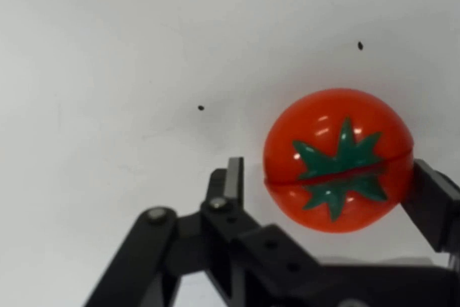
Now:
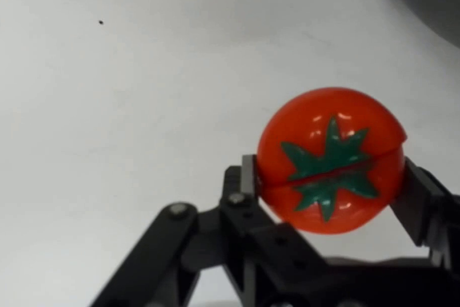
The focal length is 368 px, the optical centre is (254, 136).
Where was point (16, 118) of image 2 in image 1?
[77, 236]
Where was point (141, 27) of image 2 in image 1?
[259, 114]
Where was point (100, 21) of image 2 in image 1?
[200, 108]
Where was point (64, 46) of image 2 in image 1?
[148, 142]
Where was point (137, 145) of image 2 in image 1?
hidden
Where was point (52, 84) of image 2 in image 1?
[128, 192]
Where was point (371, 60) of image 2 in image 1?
out of view
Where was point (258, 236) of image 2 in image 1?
on the gripper
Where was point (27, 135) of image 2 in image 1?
[91, 258]
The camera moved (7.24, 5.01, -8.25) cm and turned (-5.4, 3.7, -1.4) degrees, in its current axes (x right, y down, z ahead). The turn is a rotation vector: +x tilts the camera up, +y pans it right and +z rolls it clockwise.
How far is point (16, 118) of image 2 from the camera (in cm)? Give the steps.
In image 1: (77, 236)
Lens distortion: small
With the camera's turn undone = (77, 236) rotated by (5.4, -3.7, 1.4) degrees = (49, 198)
Disparity in y = 198 - 118 = 80 px
Pixels from centre = 198 - 136 = 62 px
Depth = (focal length × move down - pixels from centre × move ahead) / disparity = (368 × 5.01 - 62 × (-8.25)) / 80 = (1843.68 - (-511.5)) / 80 = 2355.18 / 80 = 29.4 cm
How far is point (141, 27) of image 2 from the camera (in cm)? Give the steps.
In image 1: (259, 114)
Lens distortion: small
With the camera's turn undone = (259, 114) rotated by (5.4, -3.7, 1.4) degrees = (236, 79)
Disparity in x = 236 - 141 = 95 px
Pixels from centre = 236 - 254 = -18 px
Depth = (focal length × move right - pixels from centre × move ahead) / disparity = (368 × 7.24 - (-18) × (-8.25)) / 95 = (2664.32 - 148.5) / 95 = 2515.82 / 95 = 26.5 cm
